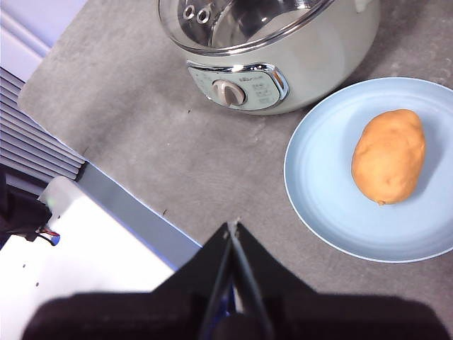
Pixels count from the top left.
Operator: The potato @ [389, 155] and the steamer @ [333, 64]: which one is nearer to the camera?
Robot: The potato.
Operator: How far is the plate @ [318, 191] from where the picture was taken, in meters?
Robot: ~0.360 meters.
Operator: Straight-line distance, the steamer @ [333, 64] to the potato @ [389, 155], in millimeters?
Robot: ~118 millimeters.
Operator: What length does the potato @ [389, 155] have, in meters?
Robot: ~0.093 meters.
